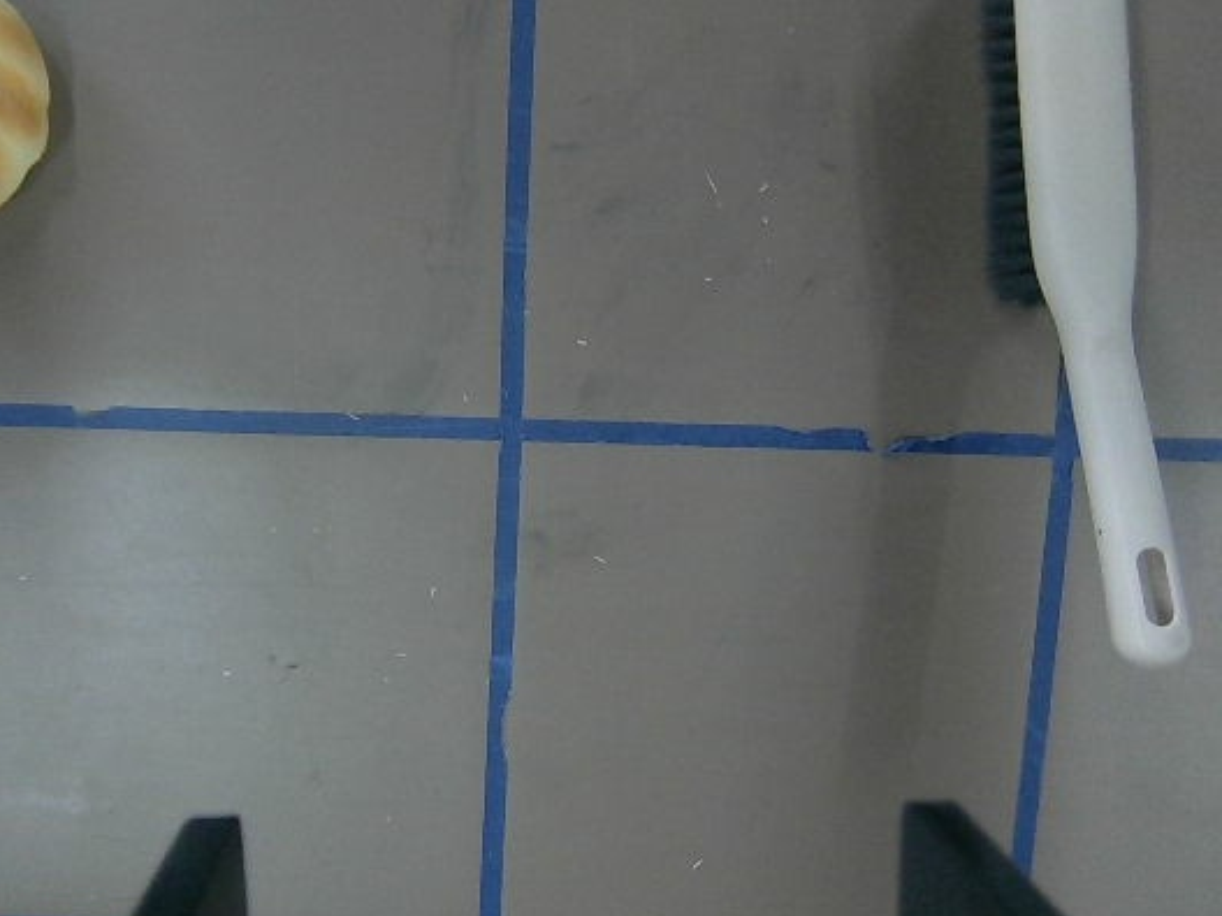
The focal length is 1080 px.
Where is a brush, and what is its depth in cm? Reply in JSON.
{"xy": [1065, 209], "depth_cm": 39.6}
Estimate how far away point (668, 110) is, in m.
0.45
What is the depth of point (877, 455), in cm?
46.1
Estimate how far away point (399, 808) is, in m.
0.48
